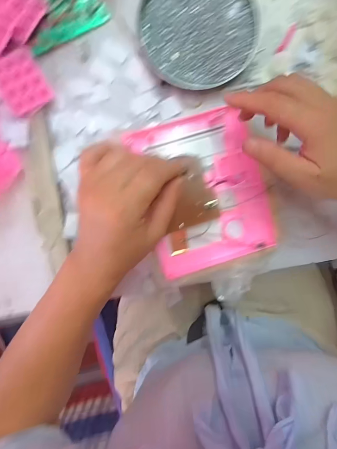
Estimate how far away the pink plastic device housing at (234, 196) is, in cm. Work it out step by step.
Endpoints: (179, 118), (225, 265)
Real span ≈ 17.4 cm
Apparent span = sqrt((225 - 179)^2 + (265 - 118)^2) = 154 px
Focal length ≈ 270 px
Depth = focal length * real span / apparent span = 270 * 17.4 / 154 = 30.5 cm
